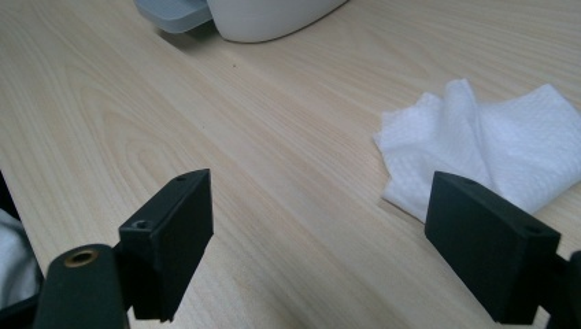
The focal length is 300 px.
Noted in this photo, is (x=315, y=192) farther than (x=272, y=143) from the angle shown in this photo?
No

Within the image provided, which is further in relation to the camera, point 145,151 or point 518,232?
point 145,151

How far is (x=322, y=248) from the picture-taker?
13.6 centimetres

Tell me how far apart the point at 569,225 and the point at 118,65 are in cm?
30.2

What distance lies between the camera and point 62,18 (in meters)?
0.295

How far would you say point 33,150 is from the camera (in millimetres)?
191

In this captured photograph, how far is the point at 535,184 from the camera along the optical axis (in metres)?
0.129

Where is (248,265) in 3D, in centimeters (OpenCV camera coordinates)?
(-1.8, 4.5, 13.5)

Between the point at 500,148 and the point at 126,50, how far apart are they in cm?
27.8

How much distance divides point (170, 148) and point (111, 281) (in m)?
0.139

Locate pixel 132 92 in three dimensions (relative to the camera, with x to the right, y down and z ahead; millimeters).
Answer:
(-114, -53, 216)

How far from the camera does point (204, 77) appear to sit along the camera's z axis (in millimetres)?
217

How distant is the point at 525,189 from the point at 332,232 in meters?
0.085

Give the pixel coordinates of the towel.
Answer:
[495, 144]

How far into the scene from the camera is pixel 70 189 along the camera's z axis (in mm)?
170

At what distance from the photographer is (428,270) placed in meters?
0.126

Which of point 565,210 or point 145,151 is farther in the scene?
point 145,151

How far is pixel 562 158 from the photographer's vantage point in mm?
135
